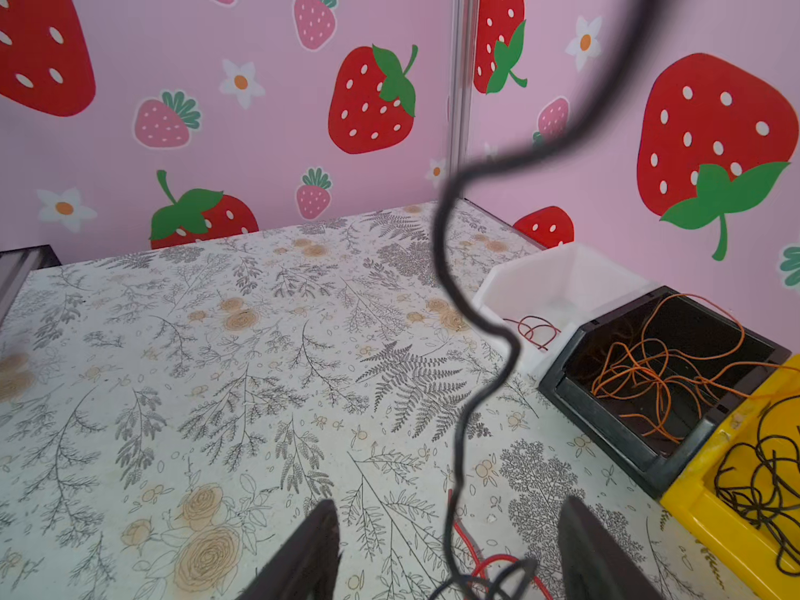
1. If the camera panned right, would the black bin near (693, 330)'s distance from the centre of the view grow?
no
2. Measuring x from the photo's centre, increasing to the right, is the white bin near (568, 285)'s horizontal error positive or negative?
positive
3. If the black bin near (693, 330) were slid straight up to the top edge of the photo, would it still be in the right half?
yes
